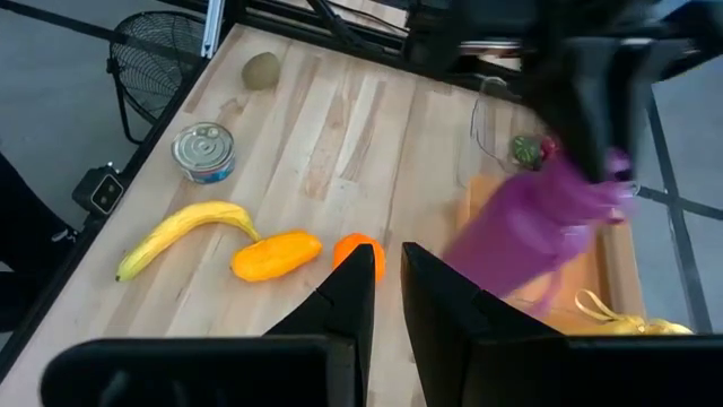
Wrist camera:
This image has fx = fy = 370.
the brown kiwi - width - 6.2 cm
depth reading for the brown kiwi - 61.9 cm
